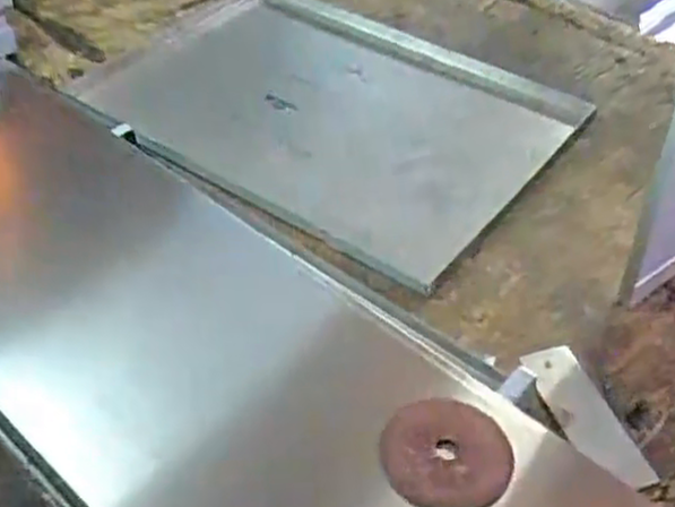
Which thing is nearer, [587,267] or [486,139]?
[587,267]

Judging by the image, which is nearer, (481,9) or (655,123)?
(655,123)

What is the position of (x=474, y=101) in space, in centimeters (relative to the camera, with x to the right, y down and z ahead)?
(16.3, -18.1, 98.7)

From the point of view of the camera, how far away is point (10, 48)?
1049mm

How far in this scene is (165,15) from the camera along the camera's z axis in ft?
3.747

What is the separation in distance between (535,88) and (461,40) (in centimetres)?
17.7

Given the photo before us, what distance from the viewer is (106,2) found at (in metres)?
1.152

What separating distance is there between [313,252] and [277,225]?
5.3 centimetres

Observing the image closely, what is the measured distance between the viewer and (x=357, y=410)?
1.482 m

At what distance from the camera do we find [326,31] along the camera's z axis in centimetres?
109.5

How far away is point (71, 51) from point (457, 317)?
65.2cm

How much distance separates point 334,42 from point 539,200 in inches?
14.76

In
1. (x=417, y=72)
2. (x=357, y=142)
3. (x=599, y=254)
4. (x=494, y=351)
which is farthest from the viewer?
(x=417, y=72)

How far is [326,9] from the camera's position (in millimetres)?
1135

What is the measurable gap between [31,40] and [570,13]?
0.710m

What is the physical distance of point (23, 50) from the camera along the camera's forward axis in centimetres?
105.6

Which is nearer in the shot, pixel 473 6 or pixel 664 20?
pixel 473 6

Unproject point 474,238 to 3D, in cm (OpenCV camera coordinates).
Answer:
(13.1, -1.5, 80.0)

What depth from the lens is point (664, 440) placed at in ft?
2.089

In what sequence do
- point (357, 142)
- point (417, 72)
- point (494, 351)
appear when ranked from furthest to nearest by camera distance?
point (417, 72), point (357, 142), point (494, 351)

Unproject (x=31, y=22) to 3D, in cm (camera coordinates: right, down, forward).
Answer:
(-39.9, -30.2, 110.0)

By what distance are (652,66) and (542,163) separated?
0.775ft

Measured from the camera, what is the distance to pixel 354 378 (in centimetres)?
146.5
